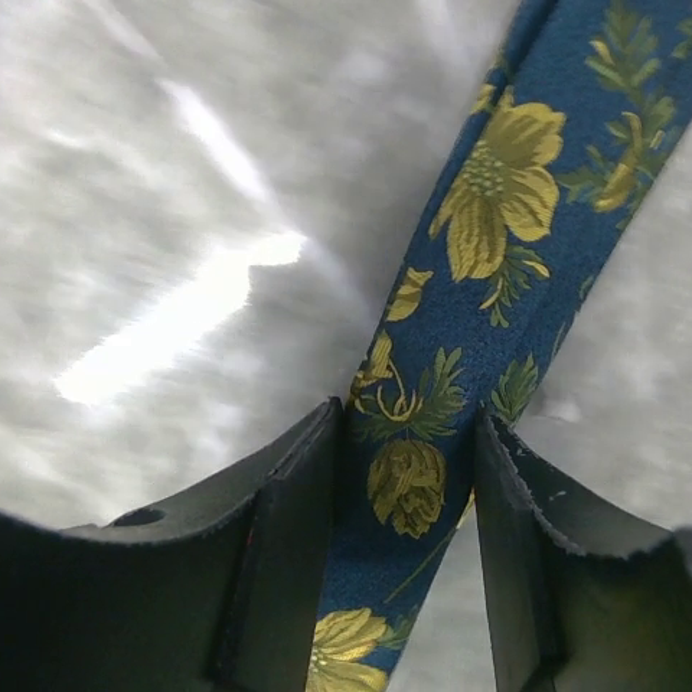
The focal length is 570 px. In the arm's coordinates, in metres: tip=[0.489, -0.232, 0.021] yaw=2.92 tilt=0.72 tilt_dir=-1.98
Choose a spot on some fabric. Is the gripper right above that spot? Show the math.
Fabric: pixel (596, 85)
Where the gripper would land: (406, 416)
Error right in the picture ≈ 0.043 m
Error up in the picture ≈ 0.081 m
Picture right, in the arm's axes = (cos(yaw), sin(yaw)) = (cos(2.92), sin(2.92)) = (-0.976, 0.220)
Picture up, in the arm's axes = (-sin(yaw), cos(yaw)) = (-0.220, -0.976)
Move = error right × picture right + error up × picture up = 0.043 × (-0.976, 0.220) + 0.081 × (-0.220, -0.976) = (-0.060, -0.070) m
New position = tip + move = (0.489, -0.232) + (-0.060, -0.070) = (0.429, -0.302) m
Distance to move = √((-0.060)² + (-0.070)²) = 0.092 m
Lined up (within 0.02 m)? 0.092 ≥ 0.02, so no
